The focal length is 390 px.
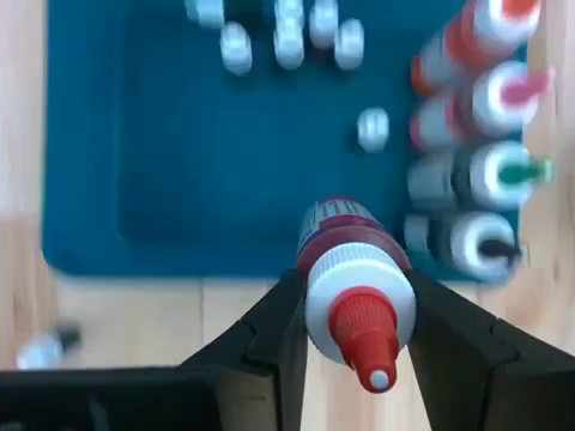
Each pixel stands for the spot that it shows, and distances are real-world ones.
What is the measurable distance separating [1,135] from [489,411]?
1.031ft

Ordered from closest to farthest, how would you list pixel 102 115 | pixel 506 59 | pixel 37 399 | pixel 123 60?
1. pixel 37 399
2. pixel 506 59
3. pixel 102 115
4. pixel 123 60

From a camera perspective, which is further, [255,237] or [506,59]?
[255,237]

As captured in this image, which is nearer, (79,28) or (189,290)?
(79,28)

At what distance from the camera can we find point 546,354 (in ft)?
0.191

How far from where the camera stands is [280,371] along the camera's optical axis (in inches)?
2.47

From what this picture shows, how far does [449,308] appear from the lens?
7.8cm

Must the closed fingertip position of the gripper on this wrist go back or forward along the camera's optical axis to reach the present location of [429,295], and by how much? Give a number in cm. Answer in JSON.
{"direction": "back", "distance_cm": 2.2}

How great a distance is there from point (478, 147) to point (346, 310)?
15.3 centimetres

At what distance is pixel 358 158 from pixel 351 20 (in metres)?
0.097

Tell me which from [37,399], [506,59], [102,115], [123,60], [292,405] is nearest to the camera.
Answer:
[37,399]

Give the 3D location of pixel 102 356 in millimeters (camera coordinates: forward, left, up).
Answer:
(273, 125, -96)

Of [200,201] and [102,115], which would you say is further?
[200,201]

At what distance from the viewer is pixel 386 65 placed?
277 mm

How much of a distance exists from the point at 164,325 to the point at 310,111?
18.0cm

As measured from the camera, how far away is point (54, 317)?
10.69 inches

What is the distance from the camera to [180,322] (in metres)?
0.275

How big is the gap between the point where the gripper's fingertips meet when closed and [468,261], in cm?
10.2

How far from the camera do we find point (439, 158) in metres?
0.237

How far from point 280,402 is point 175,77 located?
0.253 m

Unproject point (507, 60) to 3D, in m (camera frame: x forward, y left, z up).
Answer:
(0.202, -0.120, 0.085)

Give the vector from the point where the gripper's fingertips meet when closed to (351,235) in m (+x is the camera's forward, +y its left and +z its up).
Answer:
(0.008, 0.000, 0.013)

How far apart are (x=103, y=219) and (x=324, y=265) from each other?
197 millimetres

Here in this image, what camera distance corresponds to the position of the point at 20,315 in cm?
27.2

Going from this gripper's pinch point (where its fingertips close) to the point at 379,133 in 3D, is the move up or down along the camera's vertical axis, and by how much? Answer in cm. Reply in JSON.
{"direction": "up", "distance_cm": 6.9}

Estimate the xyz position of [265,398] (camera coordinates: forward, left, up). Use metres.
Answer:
(0.054, 0.003, -0.026)

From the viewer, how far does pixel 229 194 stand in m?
0.275
